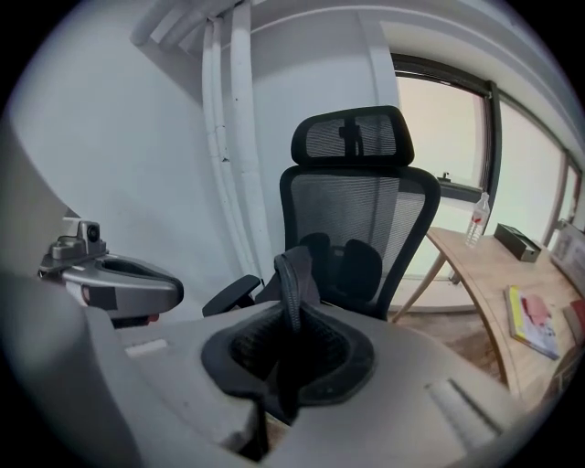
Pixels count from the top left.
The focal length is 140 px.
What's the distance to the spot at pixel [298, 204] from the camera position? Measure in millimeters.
529 mm.
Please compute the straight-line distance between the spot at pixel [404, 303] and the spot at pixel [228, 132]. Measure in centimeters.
155.9 cm.
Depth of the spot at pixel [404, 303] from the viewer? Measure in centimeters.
83.0 cm.
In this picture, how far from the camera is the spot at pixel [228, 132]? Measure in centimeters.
50.6 cm.
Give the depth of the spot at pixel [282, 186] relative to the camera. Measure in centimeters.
55.1 cm.
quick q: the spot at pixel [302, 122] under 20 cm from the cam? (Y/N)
N.
